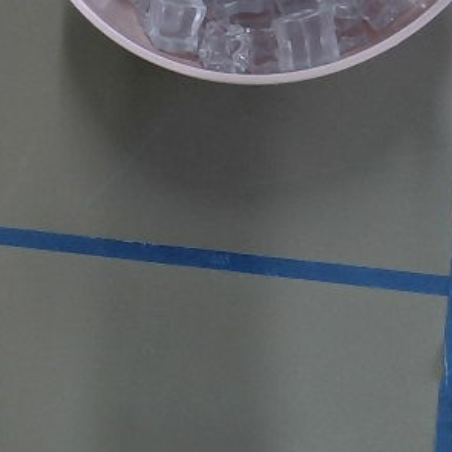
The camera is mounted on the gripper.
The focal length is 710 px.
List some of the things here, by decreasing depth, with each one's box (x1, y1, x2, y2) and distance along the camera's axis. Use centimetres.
- clear ice cube: [198, 20, 251, 74]; 32.2 cm
- clear ice cube: [245, 26, 280, 74]; 32.2 cm
- clear ice cube: [271, 6, 340, 70]; 31.6 cm
- clear ice cube: [334, 6, 369, 55]; 31.3 cm

